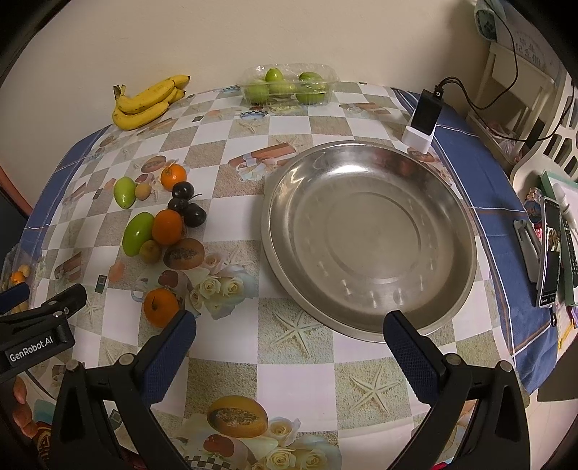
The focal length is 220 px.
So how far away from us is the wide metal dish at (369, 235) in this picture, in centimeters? 22.5
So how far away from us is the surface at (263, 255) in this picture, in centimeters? 22.1
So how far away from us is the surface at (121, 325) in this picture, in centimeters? 18.7
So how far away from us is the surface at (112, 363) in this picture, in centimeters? 16.5
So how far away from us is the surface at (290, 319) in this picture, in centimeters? 19.1
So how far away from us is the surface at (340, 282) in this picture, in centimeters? 20.3
